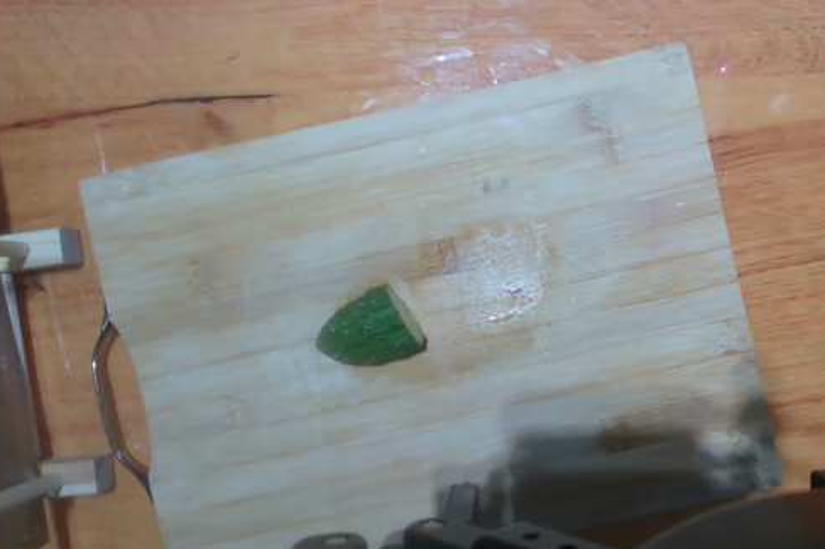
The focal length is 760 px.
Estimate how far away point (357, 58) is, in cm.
42.4
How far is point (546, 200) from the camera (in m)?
0.41
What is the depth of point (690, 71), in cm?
40.7
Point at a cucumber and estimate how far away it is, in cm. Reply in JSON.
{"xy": [371, 335], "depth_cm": 37.5}
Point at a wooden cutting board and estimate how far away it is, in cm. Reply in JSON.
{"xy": [514, 200], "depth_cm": 40.7}
